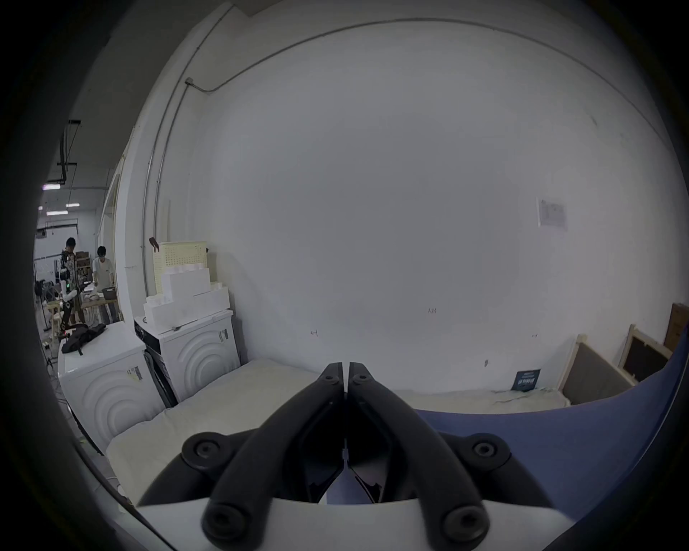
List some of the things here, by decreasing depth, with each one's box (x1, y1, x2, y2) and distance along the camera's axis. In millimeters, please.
1. white foam block: [193, 287, 230, 319]; 1134 mm
2. yellow plastic basket: [153, 241, 207, 294]; 966 mm
3. white foam block: [160, 268, 211, 301]; 892 mm
4. white washing machine: [135, 310, 240, 406]; 877 mm

